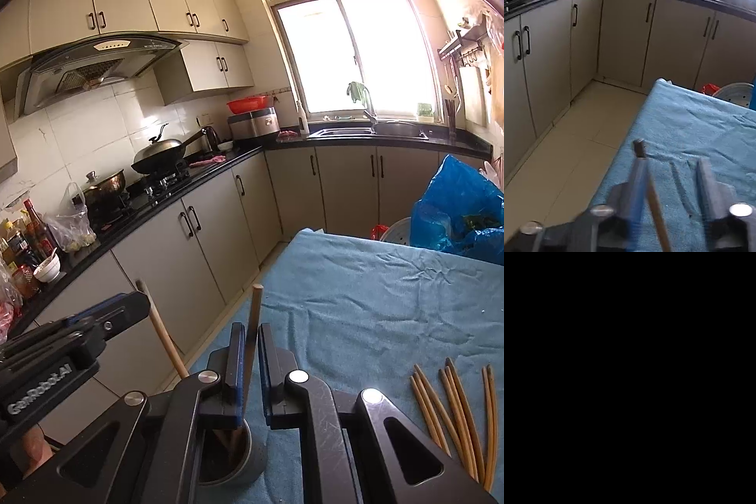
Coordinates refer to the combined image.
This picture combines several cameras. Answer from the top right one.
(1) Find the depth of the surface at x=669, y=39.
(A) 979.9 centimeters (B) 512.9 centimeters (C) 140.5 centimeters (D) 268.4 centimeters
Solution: (C)
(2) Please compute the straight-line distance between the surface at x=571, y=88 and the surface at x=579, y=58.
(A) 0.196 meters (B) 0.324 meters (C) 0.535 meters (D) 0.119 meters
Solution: (A)
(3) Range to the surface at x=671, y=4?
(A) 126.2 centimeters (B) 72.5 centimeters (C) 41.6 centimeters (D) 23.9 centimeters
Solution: (A)
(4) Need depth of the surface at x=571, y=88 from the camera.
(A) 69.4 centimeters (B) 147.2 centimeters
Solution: (B)
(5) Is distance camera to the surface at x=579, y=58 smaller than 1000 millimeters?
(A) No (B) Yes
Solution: (A)
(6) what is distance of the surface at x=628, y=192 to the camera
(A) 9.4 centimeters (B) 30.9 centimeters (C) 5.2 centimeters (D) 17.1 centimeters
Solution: (A)
